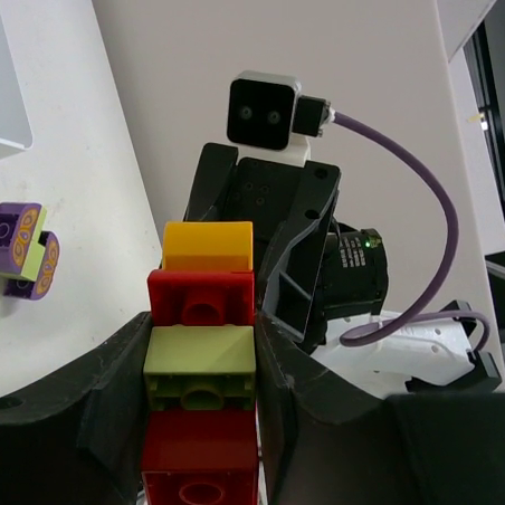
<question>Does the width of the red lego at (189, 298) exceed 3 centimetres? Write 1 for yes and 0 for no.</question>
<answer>0</answer>
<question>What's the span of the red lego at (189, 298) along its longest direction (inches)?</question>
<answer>1.3 inches</answer>
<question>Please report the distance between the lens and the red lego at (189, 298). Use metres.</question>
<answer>0.132 metres</answer>
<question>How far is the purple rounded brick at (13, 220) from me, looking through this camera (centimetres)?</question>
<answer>35.4 centimetres</answer>
